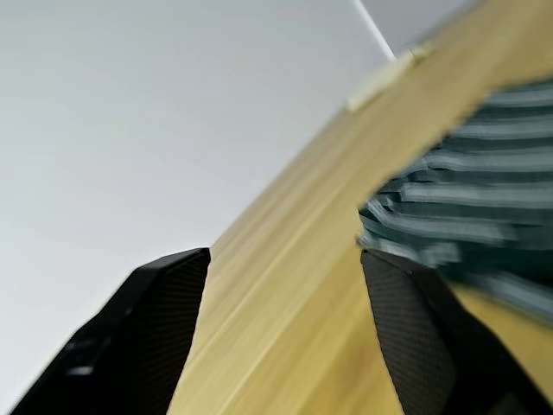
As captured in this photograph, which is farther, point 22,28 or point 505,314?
point 22,28

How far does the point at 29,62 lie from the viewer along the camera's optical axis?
19.26 inches

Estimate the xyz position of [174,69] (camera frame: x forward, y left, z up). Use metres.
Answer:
(0.597, 0.241, 0.352)

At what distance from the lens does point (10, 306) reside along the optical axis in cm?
50.9

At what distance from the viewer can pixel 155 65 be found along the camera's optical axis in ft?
1.904

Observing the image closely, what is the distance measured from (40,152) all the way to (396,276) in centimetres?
68.0

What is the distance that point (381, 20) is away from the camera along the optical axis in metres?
0.793

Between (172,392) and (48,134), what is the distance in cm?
65.0

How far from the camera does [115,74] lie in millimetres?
552

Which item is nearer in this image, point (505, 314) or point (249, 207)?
point (505, 314)

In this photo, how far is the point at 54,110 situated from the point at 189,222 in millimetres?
340

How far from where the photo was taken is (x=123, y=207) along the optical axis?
22.87 inches

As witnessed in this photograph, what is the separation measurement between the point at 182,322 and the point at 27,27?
734 millimetres

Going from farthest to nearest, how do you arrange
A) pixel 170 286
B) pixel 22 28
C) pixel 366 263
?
pixel 22 28, pixel 366 263, pixel 170 286

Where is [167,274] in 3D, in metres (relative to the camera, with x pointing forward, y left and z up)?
(0.069, 0.030, -0.013)

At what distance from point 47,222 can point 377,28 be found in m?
1.008

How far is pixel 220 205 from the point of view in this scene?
671 mm

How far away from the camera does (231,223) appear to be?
0.688 metres

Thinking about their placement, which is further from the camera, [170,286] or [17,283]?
[17,283]

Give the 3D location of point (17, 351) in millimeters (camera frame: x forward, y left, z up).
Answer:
(519, 533, -258)

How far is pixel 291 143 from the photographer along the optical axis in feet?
2.379

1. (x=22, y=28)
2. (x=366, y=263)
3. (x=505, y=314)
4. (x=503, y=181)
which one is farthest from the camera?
(x=22, y=28)

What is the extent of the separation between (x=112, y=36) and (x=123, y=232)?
413 mm
